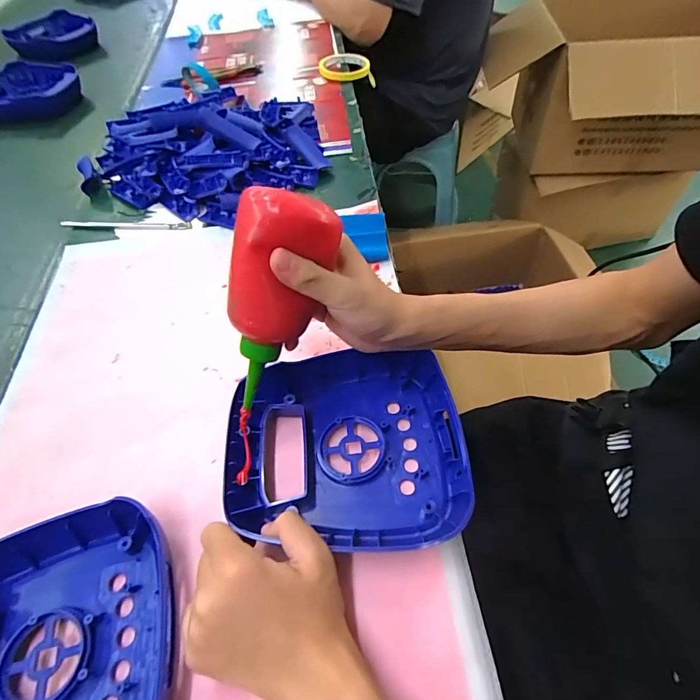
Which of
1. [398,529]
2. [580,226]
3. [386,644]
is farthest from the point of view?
[580,226]

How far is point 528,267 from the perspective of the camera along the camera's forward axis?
1.266 metres

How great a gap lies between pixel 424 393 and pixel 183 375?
23.5 centimetres

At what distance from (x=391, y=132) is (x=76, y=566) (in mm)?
1179

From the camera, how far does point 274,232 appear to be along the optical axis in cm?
25.4

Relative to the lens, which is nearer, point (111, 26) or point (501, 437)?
point (501, 437)

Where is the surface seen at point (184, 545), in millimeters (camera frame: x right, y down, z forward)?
(-126, 150, 316)

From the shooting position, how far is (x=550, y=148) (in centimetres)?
115.3

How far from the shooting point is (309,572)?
24.8 centimetres

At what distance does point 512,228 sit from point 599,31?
0.656 meters

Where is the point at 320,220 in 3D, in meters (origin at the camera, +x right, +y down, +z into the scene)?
(-0.018, -0.081, 0.264)

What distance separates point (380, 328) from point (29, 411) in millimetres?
344

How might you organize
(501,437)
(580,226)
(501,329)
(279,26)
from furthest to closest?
(580,226) → (279,26) → (501,437) → (501,329)

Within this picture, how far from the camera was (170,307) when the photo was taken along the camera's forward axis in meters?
0.466

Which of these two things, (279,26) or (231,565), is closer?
(231,565)

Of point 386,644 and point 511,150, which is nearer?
point 386,644

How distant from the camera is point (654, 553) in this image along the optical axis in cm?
33.4

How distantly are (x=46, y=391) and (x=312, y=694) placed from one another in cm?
36.3

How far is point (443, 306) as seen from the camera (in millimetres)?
331

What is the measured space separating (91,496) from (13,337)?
0.248 metres

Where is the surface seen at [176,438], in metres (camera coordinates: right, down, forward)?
(-0.155, 0.080, 0.374)

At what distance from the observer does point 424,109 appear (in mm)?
1138

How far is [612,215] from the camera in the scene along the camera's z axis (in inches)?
55.66
